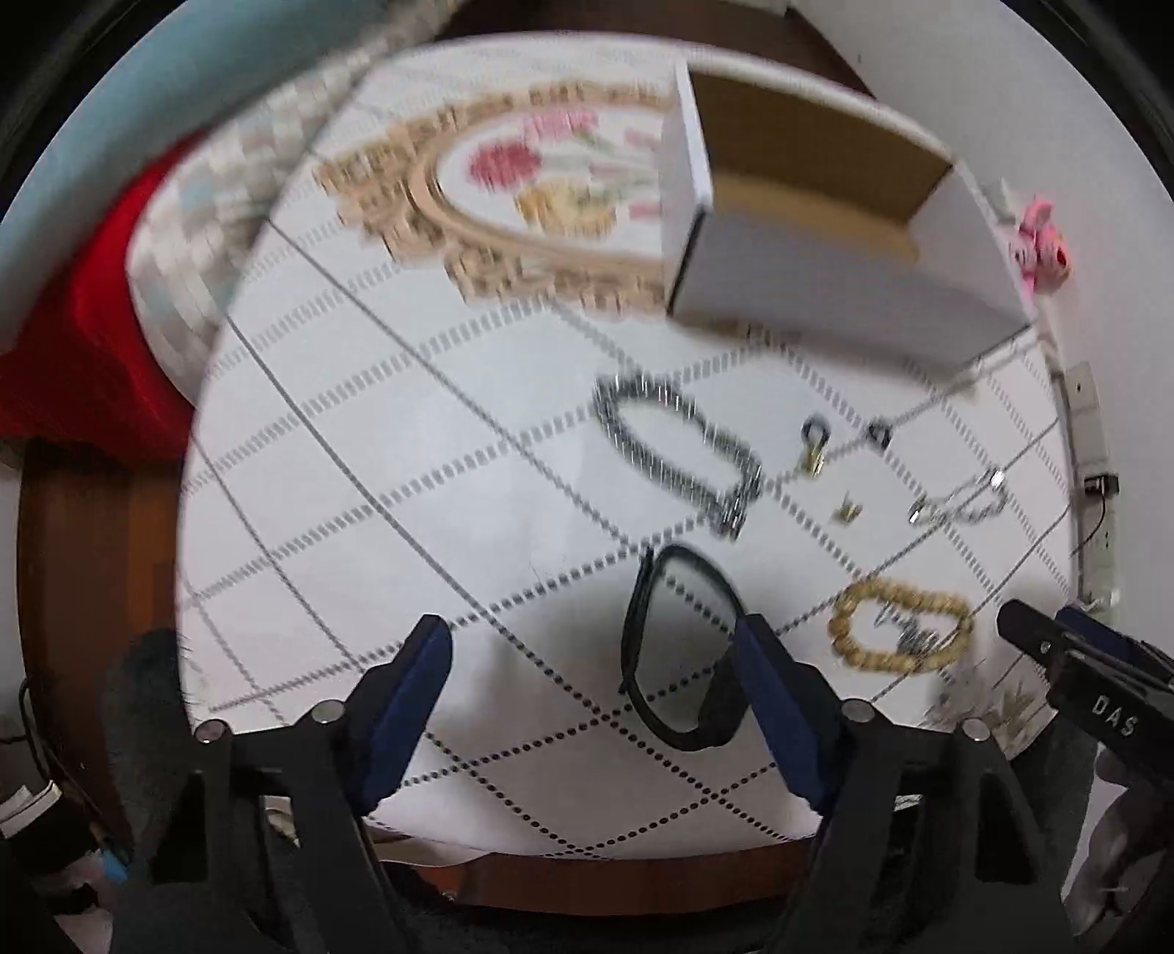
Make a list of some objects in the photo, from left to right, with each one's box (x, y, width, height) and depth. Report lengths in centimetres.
silver chain bracelet: [594, 374, 168, 165], 17.6 cm
black wristband: [620, 544, 128, 207], 15.6 cm
white cardboard box: [659, 65, 376, 303], 20.1 cm
ring: [801, 415, 30, 35], 18.3 cm

